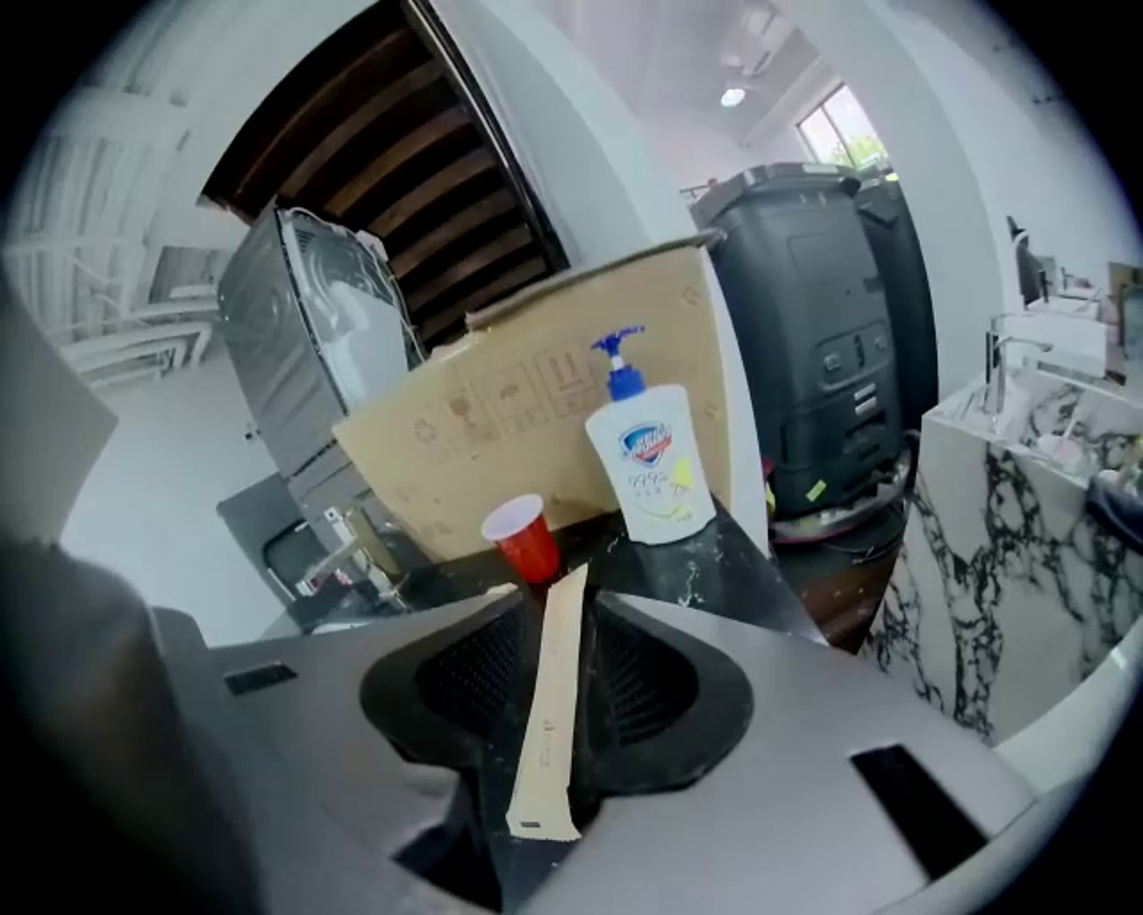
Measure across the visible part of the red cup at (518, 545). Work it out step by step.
Physical size: about 5.4 cm
Edges: (500, 552), (551, 534)
Size in the image = sqrt((551 - 500)^2 + (552 - 534)^2) = 54 px
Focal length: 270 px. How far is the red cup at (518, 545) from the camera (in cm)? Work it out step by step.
Depth = focal length * physical size / size in the image = 270 * 5.4 / 54 = 27.0 cm
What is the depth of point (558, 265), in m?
1.664
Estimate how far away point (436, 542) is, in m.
0.399
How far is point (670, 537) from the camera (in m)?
0.246
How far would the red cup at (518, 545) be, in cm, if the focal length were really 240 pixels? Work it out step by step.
Depth = focal length * physical size / size in the image = 240 * 5.4 / 54 = 24.0 cm
